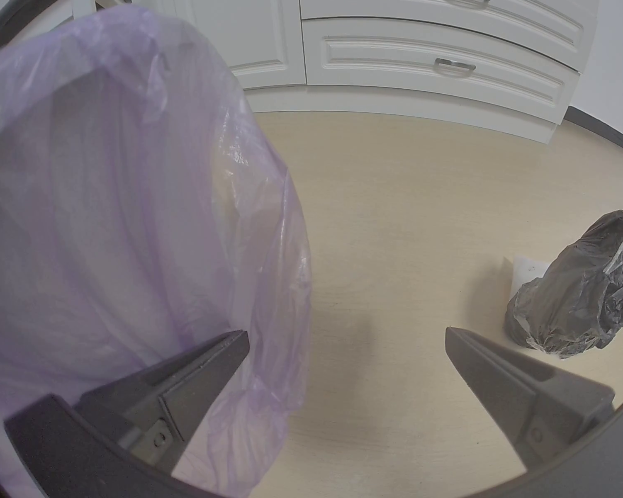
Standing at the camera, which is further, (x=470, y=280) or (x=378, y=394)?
(x=470, y=280)

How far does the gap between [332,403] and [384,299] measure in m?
0.121

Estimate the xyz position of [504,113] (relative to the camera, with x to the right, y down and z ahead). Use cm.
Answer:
(54.3, -37.9, 38.6)

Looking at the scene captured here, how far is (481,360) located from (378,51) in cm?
63.0

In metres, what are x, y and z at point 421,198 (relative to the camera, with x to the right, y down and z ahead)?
(0.177, -0.080, 0.312)

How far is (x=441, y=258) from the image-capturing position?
0.245 meters

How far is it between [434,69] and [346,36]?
0.240 metres

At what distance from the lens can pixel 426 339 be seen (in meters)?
0.196

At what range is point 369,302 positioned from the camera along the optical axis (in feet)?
0.760

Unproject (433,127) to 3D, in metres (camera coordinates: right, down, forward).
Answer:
(0.323, -0.325, 0.462)

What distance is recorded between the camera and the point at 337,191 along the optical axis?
34.5cm

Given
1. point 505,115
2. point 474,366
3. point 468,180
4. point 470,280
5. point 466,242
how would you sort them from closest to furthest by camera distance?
point 474,366 < point 470,280 < point 466,242 < point 468,180 < point 505,115

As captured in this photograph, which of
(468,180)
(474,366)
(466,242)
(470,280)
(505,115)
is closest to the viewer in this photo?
(474,366)

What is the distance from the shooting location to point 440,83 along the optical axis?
396mm

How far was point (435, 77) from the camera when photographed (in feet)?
1.280

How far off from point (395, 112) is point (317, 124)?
0.769 ft

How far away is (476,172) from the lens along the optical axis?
335 mm

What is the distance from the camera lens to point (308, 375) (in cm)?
19.9

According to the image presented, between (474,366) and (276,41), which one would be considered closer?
(474,366)

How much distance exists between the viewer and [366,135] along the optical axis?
45.7cm

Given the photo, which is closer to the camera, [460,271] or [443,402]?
[443,402]

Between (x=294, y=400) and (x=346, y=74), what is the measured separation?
67.4 centimetres

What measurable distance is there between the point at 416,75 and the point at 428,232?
45.4cm
